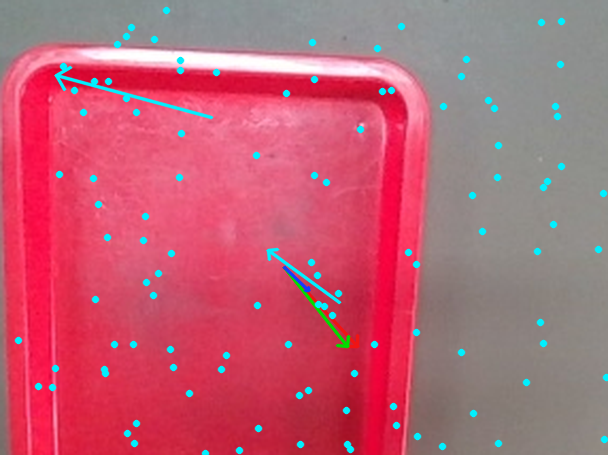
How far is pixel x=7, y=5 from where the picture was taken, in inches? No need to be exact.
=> 21 inches.
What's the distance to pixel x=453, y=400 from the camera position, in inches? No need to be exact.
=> 22 inches.
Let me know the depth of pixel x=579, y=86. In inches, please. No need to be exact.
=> 21 inches.
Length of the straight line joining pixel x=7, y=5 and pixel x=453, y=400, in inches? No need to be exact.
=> 15 inches.
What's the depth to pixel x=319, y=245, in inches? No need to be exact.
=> 22 inches.
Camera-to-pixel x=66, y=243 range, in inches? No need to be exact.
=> 22 inches.
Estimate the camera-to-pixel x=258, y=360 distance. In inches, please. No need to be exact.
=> 22 inches.
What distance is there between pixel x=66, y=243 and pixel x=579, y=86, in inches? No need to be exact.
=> 14 inches.
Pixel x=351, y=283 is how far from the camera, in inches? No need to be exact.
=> 22 inches.
